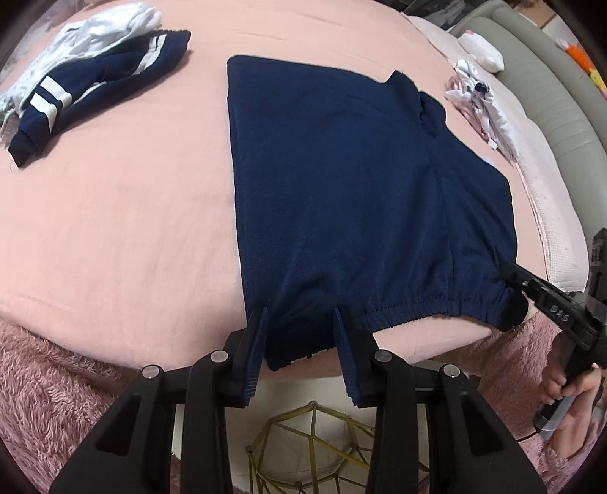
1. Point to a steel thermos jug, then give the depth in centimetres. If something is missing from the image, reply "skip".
skip
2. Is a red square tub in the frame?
No.
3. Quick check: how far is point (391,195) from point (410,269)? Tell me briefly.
Point (391,195) and point (410,269) are 5.5 centimeters apart.
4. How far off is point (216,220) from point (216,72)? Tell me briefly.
The actual distance between point (216,72) and point (216,220) is close to 16.4 centimeters.
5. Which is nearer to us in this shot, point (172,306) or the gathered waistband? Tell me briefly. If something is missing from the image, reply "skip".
From the camera's viewpoint, the closer of point (172,306) and the gathered waistband is point (172,306).
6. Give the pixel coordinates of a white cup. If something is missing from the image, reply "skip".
skip
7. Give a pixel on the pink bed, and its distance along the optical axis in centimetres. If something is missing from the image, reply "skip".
(114,209), 11.6 centimeters
